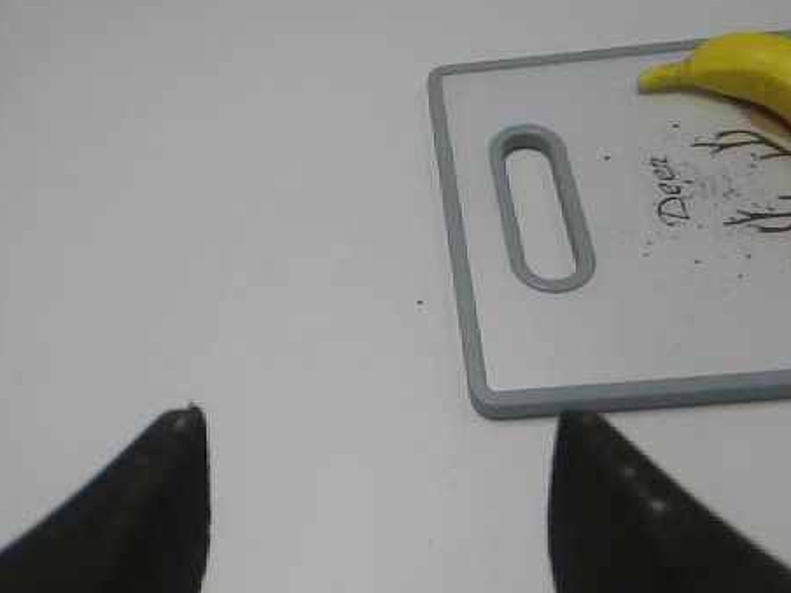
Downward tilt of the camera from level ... 54 degrees
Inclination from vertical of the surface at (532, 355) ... 90 degrees
